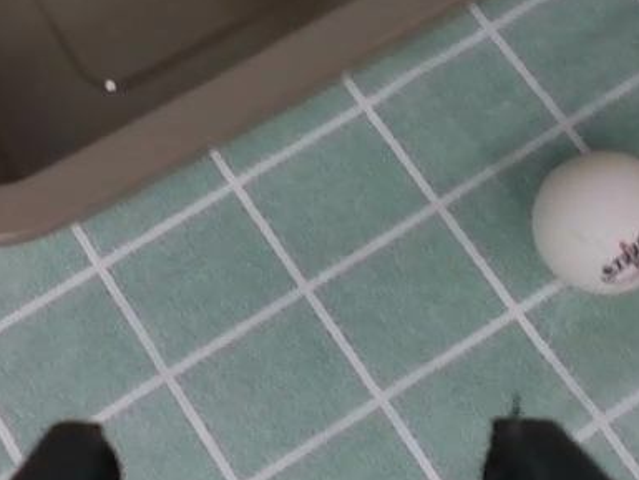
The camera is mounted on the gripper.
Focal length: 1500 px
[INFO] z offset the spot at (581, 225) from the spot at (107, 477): 12.2 inches
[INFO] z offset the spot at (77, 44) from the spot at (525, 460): 14.4 inches
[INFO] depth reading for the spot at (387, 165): 18.0 inches
